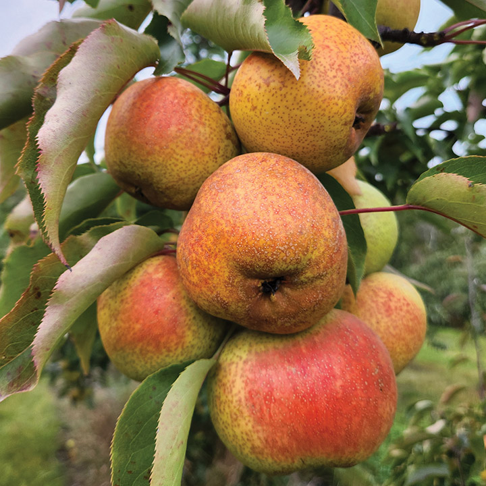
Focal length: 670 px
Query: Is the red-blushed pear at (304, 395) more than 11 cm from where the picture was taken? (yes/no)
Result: yes
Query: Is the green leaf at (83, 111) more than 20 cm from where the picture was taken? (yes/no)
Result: yes
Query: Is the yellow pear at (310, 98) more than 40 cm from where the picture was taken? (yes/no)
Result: no
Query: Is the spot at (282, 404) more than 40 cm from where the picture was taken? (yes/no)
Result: no
